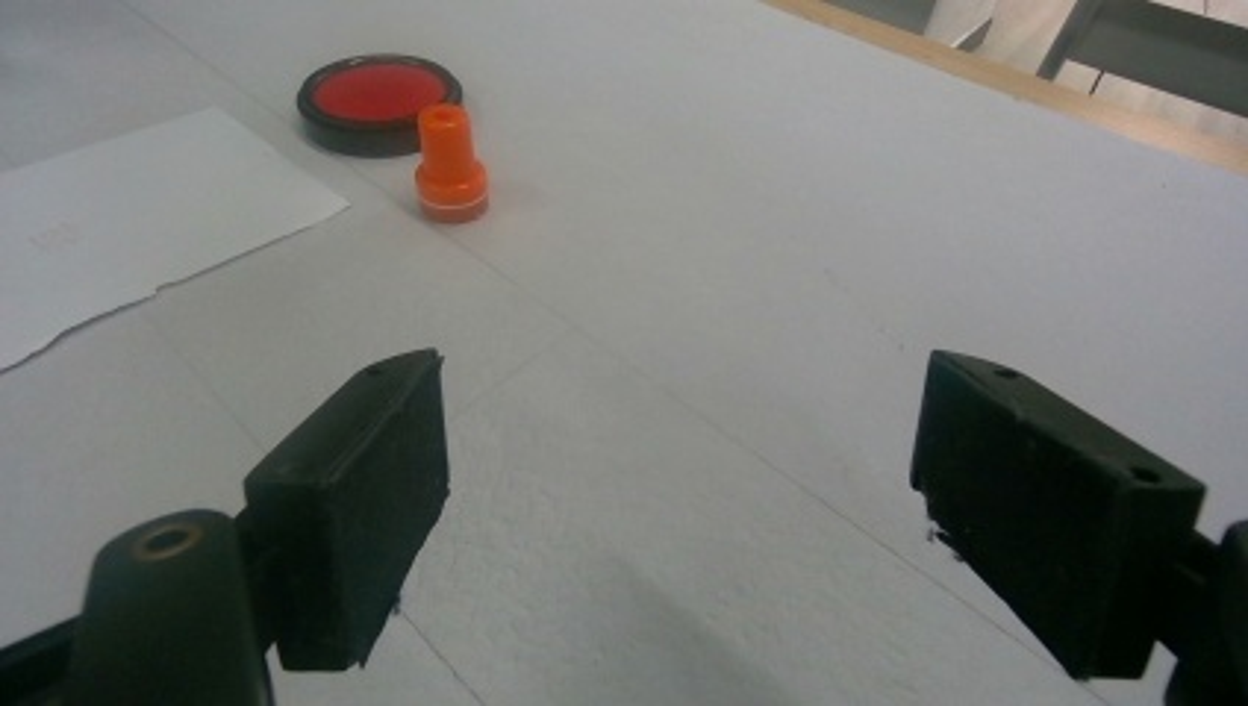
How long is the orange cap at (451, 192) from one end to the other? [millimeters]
41 mm

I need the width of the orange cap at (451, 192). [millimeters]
19 mm

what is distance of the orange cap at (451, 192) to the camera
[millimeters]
230 mm

